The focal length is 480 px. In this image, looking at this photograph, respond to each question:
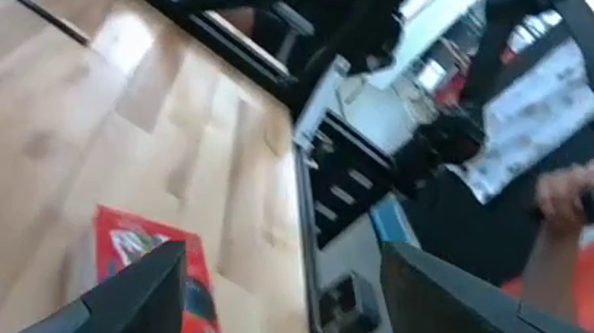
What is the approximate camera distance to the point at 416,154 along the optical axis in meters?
0.804

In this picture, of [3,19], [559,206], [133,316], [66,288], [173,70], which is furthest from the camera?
[559,206]

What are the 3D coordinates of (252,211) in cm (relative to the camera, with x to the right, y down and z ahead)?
(-4.5, 4.4, 46.2)

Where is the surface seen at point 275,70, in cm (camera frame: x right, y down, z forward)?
(-3.5, -14.9, 74.4)

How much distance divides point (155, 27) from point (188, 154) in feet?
0.878

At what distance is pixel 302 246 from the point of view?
18.96 inches

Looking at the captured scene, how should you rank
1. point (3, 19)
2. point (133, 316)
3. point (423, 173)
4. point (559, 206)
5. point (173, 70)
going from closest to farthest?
point (133, 316), point (3, 19), point (173, 70), point (559, 206), point (423, 173)

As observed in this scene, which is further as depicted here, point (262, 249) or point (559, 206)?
point (559, 206)

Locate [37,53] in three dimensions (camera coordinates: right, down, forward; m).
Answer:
(-0.227, -0.099, 0.394)

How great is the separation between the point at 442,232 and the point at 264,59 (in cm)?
207.5

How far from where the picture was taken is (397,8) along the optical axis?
688 millimetres

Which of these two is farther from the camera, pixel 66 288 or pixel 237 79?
pixel 237 79

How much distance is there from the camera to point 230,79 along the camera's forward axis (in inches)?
26.86

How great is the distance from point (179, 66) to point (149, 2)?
0.468 ft

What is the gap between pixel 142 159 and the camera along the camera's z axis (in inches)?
15.53

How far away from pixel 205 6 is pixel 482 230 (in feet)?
7.060

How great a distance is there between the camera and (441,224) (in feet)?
8.488

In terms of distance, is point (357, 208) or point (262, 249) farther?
point (357, 208)

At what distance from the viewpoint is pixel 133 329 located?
0.218 ft

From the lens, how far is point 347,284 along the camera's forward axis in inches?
15.37

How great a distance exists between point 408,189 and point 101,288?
0.782 metres

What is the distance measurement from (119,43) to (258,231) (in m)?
0.270

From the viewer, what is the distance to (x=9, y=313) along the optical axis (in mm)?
221
